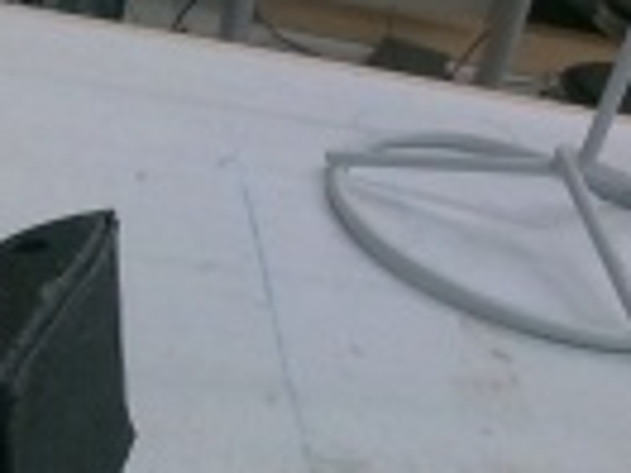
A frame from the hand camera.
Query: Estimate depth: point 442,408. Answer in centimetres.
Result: It's roughly 25.2 cm from the lens.
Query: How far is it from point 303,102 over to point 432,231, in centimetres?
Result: Just about 10.2 cm.
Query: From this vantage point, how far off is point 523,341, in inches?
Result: It's 11.4 in away.
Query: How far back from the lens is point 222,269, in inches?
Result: Maybe 11.3 in.
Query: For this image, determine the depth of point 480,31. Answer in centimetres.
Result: I'd estimate 266.9 cm.
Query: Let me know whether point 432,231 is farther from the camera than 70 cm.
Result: No.
